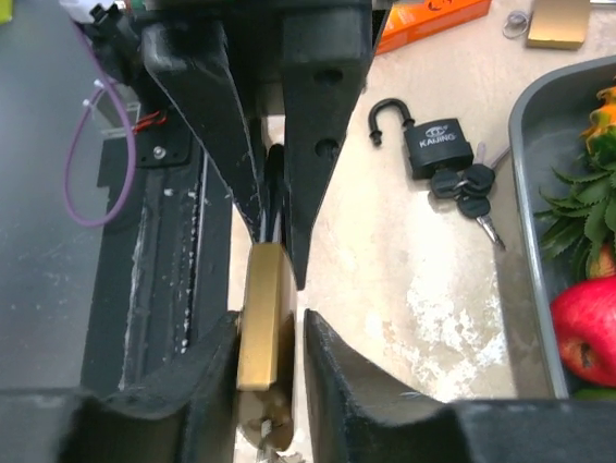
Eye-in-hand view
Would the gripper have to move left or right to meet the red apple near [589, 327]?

Right, no doubt.

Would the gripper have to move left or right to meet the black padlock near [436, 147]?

Right, no doubt.

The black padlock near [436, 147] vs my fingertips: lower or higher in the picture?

The black padlock near [436, 147] is higher in the picture.

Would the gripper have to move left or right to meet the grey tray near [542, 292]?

Right, no doubt.

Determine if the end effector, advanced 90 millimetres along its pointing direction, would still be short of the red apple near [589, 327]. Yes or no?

no

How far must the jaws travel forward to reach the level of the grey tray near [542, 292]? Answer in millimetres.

About 100 millimetres, forward only.

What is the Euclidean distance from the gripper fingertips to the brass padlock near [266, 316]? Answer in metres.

That's about 0.032 metres.

